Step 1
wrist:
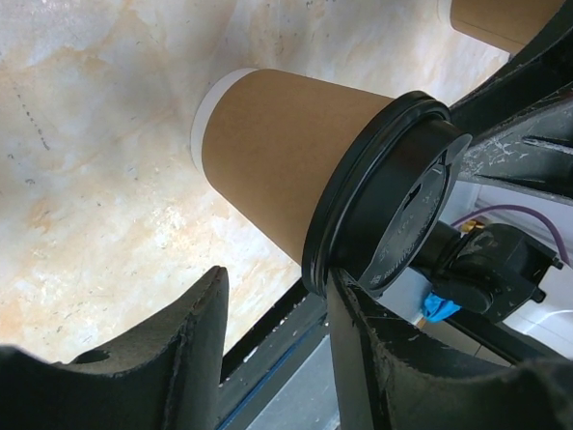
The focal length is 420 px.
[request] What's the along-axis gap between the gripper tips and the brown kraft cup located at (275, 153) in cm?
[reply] About 3.8 cm
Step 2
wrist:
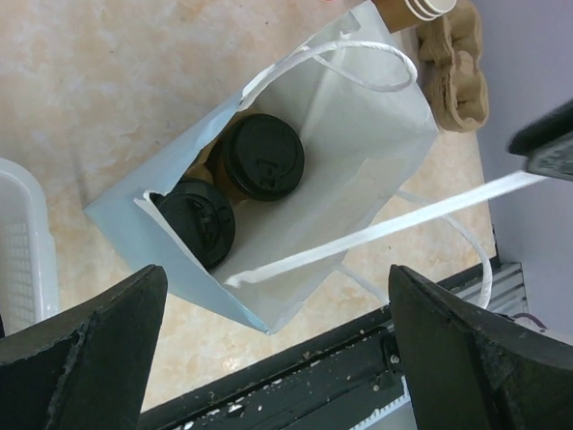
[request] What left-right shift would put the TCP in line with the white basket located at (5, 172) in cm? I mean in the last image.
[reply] Left 20.6 cm
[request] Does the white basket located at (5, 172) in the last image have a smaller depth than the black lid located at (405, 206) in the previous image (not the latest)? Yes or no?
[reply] No
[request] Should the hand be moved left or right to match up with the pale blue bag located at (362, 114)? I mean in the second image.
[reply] Right
